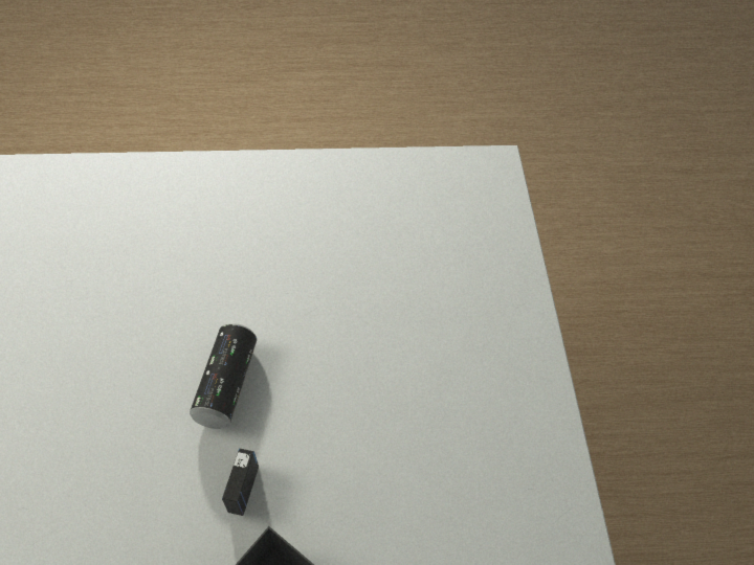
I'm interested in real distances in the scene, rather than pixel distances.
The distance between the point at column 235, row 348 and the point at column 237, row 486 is 18.5 centimetres.
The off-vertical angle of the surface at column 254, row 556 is 0°.
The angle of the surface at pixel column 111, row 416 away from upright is 90°.
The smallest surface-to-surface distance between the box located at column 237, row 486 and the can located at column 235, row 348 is 4.8 centimetres.
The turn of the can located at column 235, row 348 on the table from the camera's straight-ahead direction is 9°.
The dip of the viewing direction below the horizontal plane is 54°.
